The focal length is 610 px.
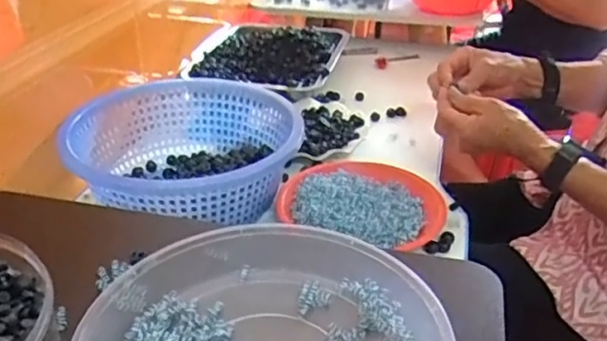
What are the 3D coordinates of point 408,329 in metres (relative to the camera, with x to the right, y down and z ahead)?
(0.073, 0.110, 0.421)

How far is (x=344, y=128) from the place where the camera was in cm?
91.9

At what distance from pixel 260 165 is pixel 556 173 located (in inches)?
13.23

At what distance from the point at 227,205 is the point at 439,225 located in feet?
0.82

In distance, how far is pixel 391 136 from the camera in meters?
0.94

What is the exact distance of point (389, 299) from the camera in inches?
17.46

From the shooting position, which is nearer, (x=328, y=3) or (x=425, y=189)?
(x=425, y=189)

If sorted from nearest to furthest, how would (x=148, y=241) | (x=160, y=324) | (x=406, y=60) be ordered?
(x=160, y=324) < (x=148, y=241) < (x=406, y=60)

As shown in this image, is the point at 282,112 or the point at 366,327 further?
the point at 282,112

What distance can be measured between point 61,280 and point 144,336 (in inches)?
6.44

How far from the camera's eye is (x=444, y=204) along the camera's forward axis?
750 millimetres

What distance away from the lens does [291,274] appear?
1.594ft

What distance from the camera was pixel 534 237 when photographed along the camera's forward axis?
0.83m

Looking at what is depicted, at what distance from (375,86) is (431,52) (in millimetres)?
183

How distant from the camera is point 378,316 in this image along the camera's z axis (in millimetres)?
438

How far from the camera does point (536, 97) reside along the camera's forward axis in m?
0.85

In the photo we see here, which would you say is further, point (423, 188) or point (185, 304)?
point (423, 188)

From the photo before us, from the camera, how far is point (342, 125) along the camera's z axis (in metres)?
0.93

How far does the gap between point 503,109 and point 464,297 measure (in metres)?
0.33

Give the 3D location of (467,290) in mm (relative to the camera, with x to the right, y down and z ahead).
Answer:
(127, 93, 471)

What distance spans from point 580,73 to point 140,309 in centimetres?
69.2

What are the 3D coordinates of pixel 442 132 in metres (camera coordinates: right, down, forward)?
(0.179, -0.049, 0.784)

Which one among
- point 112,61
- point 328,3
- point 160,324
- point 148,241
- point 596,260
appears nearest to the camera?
point 160,324
